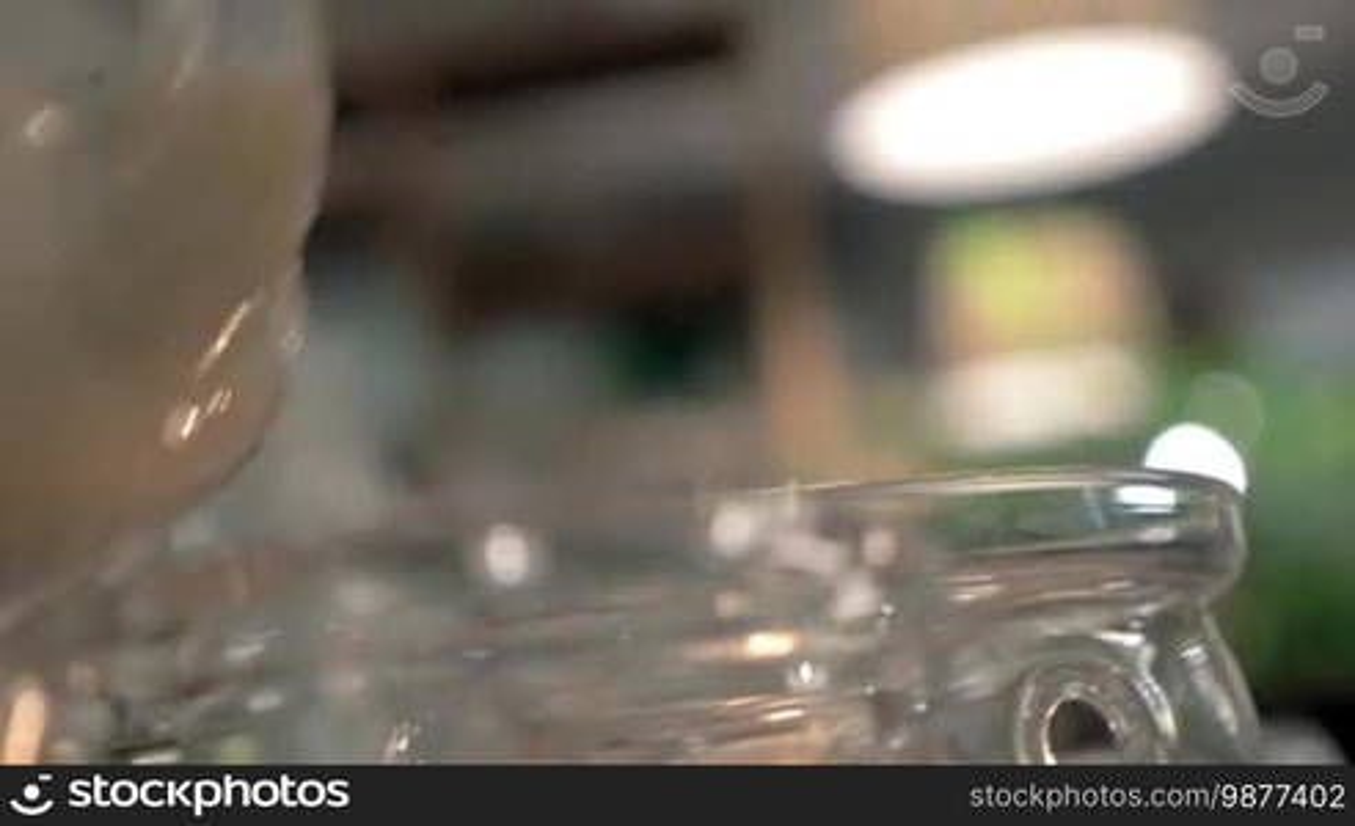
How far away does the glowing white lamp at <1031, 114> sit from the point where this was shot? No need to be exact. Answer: about 3.06m
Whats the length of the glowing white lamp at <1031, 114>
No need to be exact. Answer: about 0.34m
